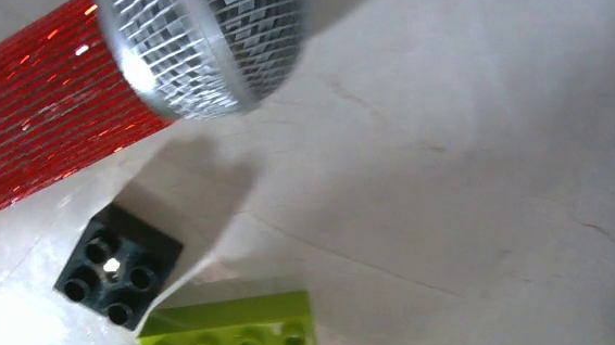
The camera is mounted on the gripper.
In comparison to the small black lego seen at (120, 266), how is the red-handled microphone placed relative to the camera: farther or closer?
closer
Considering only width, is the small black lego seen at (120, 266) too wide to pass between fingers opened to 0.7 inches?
yes
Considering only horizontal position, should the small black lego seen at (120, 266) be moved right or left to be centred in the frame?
right
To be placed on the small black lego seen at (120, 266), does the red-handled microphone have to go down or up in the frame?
down
